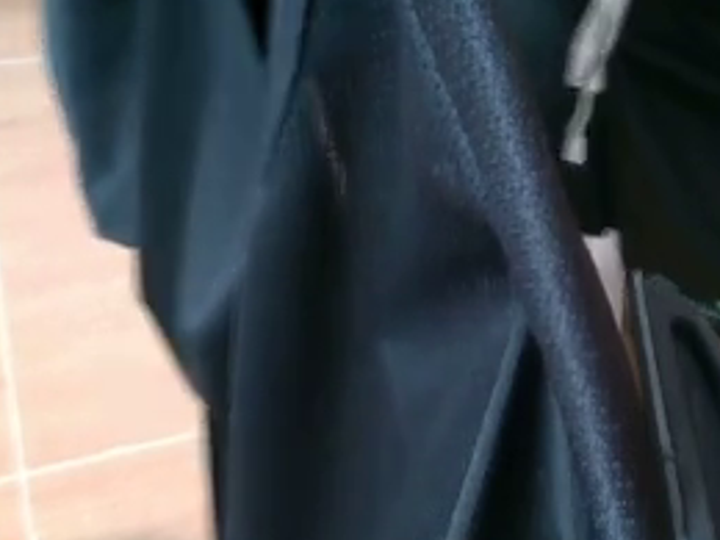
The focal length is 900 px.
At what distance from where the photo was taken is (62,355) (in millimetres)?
1391

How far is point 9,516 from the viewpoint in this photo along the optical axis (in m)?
1.240

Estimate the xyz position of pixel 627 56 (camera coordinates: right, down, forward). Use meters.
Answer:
(0.172, -0.138, 0.568)

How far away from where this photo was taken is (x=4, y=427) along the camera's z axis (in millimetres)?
1317

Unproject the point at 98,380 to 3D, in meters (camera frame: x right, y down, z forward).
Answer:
(-0.366, 0.163, 1.371)

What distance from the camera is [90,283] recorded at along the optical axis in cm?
147.4

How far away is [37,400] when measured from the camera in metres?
1.344

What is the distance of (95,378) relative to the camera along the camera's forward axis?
4.502ft

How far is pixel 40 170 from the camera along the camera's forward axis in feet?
5.253

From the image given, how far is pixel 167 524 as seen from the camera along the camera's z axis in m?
1.244

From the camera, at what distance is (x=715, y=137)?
570 mm
